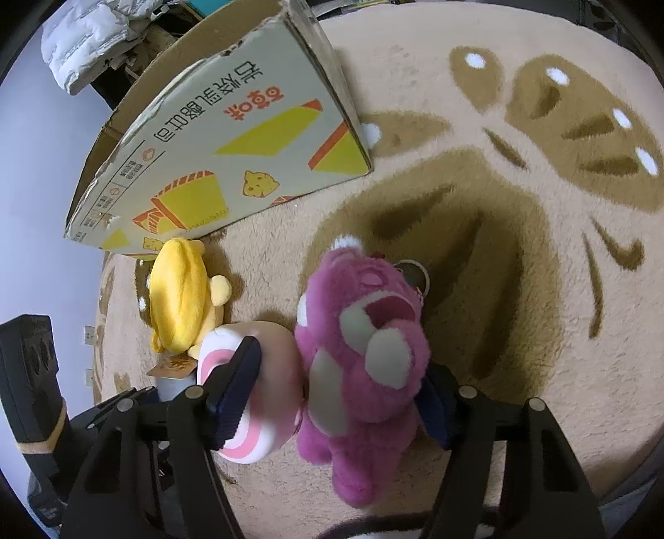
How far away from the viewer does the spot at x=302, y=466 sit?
13.2 centimetres.

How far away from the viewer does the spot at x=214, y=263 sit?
18.9 centimetres.

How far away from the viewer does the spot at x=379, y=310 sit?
8.7 centimetres.

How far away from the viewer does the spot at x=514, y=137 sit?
11.1 centimetres.

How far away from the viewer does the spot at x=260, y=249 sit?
17.0 centimetres.

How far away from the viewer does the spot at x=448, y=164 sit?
12.7 centimetres.

